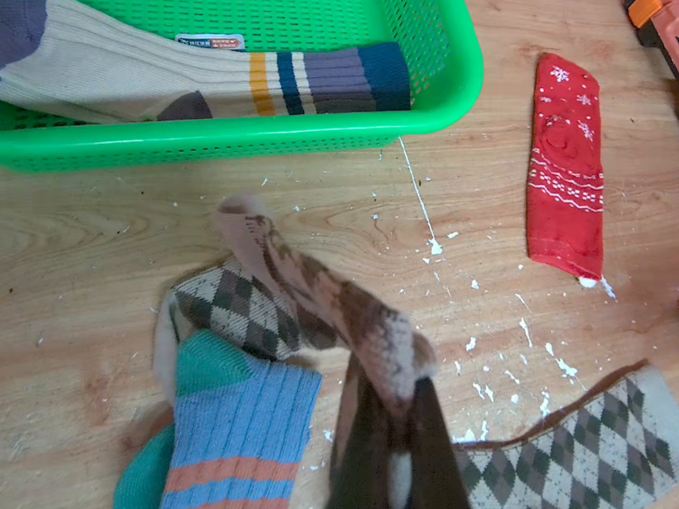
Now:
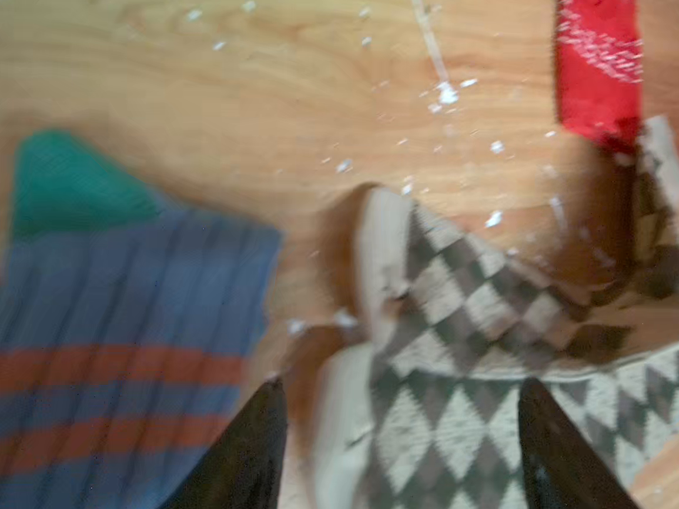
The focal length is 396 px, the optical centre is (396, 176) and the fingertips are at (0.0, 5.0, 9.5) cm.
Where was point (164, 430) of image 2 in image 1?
[253, 506]
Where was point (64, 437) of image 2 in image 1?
out of view
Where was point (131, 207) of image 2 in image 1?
[237, 372]
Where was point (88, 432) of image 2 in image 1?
[215, 507]
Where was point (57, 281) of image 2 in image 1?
[203, 422]
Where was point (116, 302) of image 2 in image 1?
[231, 433]
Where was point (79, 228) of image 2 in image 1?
[211, 388]
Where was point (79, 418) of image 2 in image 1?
[210, 499]
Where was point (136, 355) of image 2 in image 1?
[240, 464]
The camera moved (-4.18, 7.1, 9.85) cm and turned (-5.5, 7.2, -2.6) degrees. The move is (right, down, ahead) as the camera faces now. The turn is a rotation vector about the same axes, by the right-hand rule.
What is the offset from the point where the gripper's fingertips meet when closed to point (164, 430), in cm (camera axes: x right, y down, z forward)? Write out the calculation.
Match in image 1: (253, 506)
Lens distortion: small
With the camera's turn undone = (253, 506) rotated by (5.5, -7.2, 2.6) degrees = (193, 454)
Parallax in x = 193 - 164 = 29 px
Pixels from centre = 193 - 396 = -203 px
Depth = (focal length * move right - pixels from centre * move ahead) / parallax = (396 * (-4.18) - (-203) * 9.85) / 29 = (-1655.28 - (-1999.55)) / 29 = 344.27 / 29 = 11.9 cm
Right of the camera ~ -7.0 cm
Down from the camera ~ 7.1 cm
Offset = (right, down, depth) - fingertips = (-7.0, 7.1, 11.9) - (0.0, 5.0, 9.5) = (-7.0, 2.1, 2.4) cm
Is that point where the fingertips would close? no
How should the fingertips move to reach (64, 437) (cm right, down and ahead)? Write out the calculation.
Match in image 1: out of view, so can't triangulate
Estimated depth ~ 11.3 cm
Right of the camera ~ -9.5 cm
Down from the camera ~ 7.0 cm
Offset = (right, down, depth) - fingertips = (-9.5, 7.0, 11.3) - (0.0, 5.0, 9.5) = (-9.5, 2.0, 1.8) cm
Is that point where the fingertips would close? no
